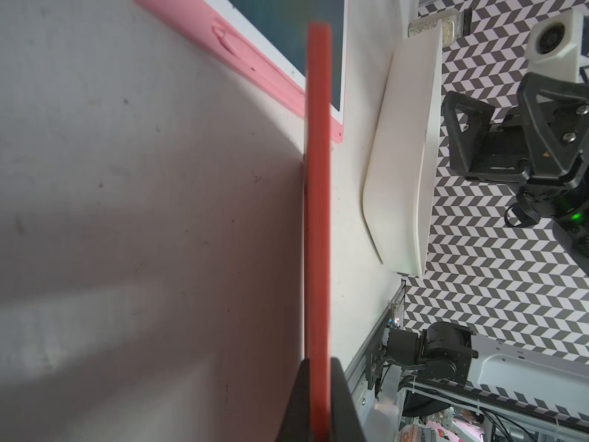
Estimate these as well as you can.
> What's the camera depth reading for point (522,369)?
33.1 cm.
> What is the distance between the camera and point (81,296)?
About 7.5 cm from the camera.
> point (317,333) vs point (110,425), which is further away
Point (110,425), it's more distant.
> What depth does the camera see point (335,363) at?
I'd say 8.0 cm.
